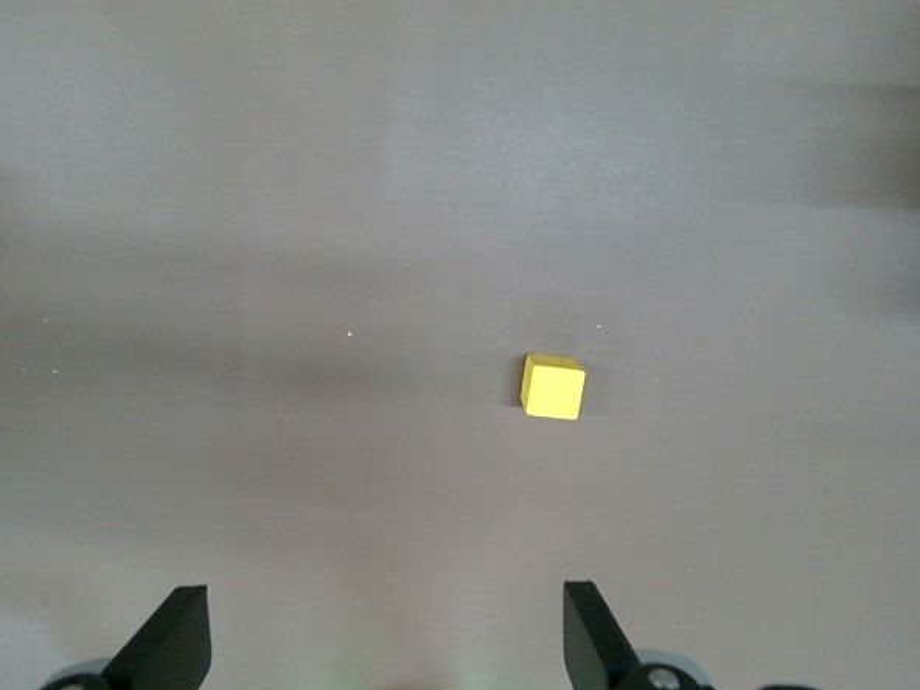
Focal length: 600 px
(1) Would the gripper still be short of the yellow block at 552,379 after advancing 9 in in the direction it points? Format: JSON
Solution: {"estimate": true}
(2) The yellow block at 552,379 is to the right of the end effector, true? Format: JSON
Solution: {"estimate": true}
